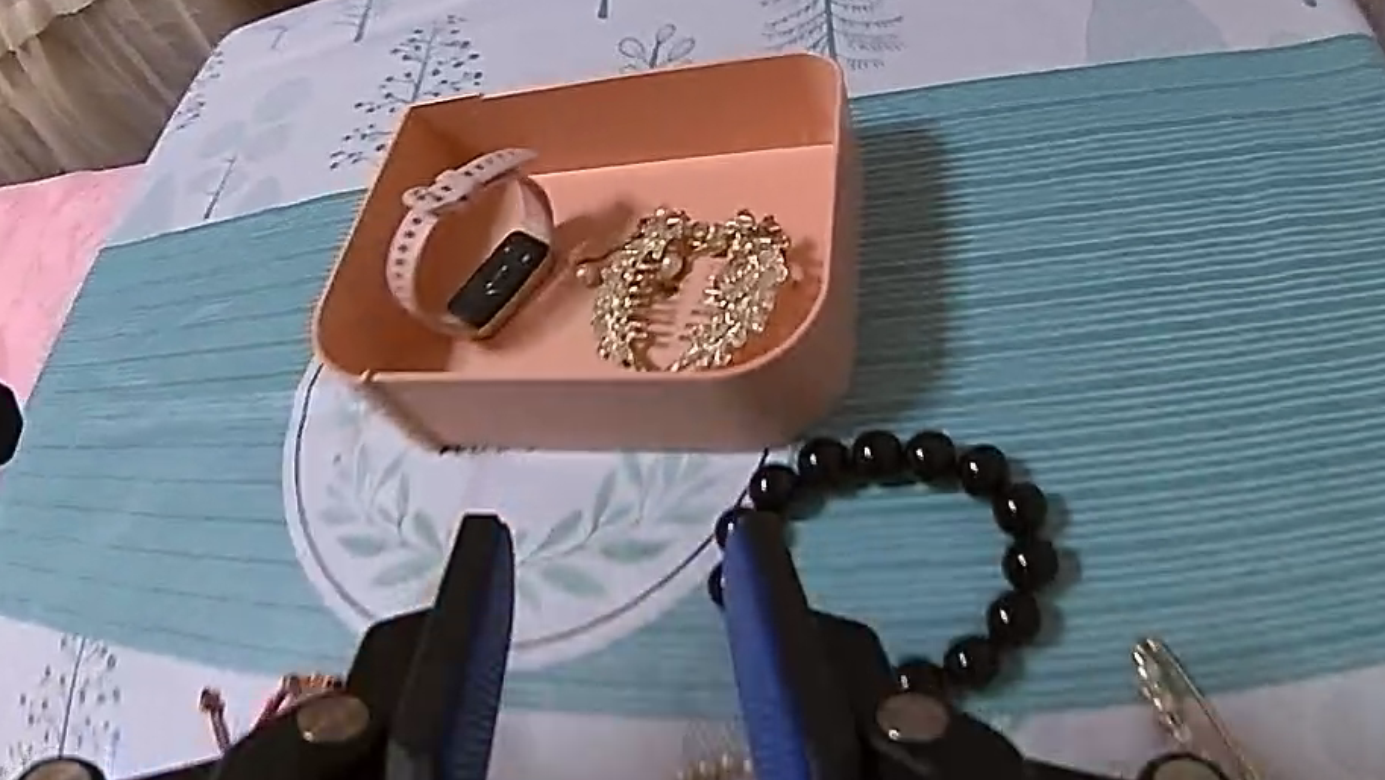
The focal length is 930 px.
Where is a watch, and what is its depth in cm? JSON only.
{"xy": [516, 258], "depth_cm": 34.6}
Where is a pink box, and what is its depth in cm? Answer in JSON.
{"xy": [760, 135], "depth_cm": 34.1}
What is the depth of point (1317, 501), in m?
0.198
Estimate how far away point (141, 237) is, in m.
0.498
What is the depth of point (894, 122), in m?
0.335
